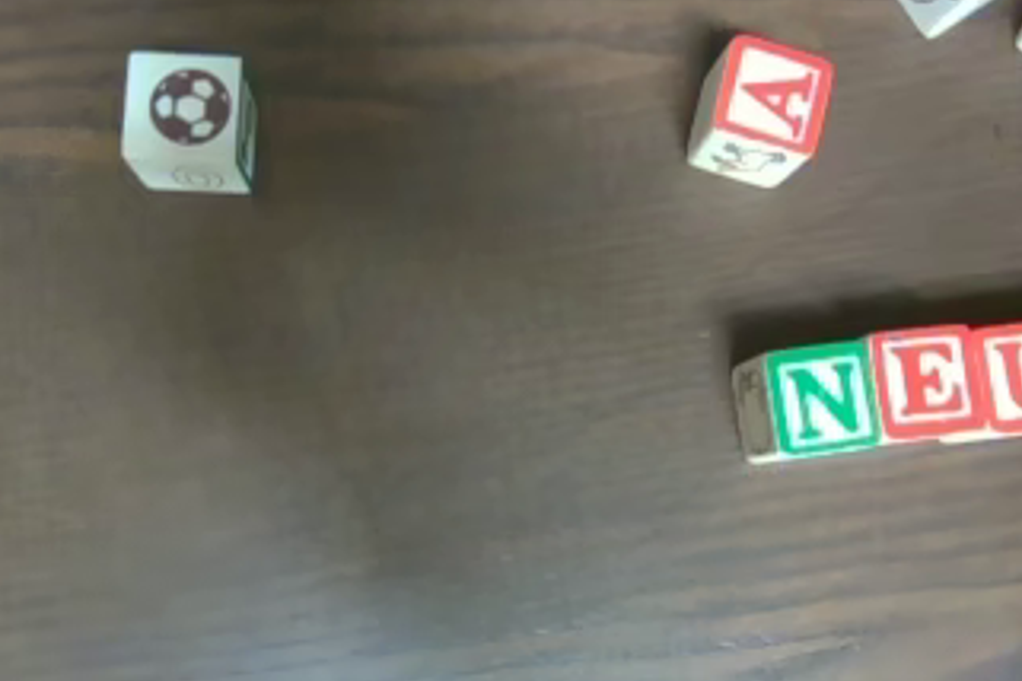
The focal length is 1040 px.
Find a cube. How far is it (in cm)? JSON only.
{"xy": [186, 135], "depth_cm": 27.6}
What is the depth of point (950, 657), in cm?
31.0
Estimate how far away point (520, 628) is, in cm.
30.0
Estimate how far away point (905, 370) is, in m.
0.288
